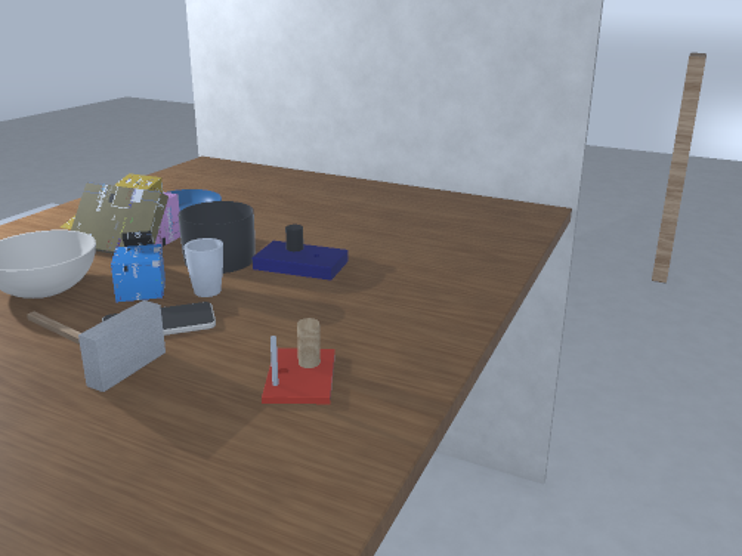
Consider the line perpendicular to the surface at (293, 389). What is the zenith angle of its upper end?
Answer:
1 deg
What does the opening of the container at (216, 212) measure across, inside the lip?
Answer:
116 mm
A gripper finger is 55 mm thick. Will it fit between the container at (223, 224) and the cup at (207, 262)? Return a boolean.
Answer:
false
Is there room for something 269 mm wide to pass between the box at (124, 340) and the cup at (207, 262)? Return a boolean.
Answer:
false
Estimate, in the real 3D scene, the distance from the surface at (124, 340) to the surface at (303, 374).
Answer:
208 mm
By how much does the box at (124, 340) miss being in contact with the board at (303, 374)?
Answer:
136 mm
